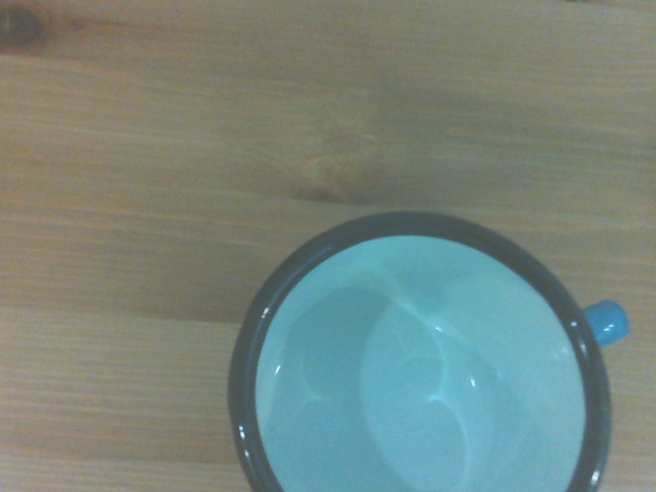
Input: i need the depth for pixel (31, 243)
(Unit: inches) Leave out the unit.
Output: 10.3
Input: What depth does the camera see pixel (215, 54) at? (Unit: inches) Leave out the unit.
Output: 11.3
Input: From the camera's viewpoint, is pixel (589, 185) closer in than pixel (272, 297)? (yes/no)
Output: No
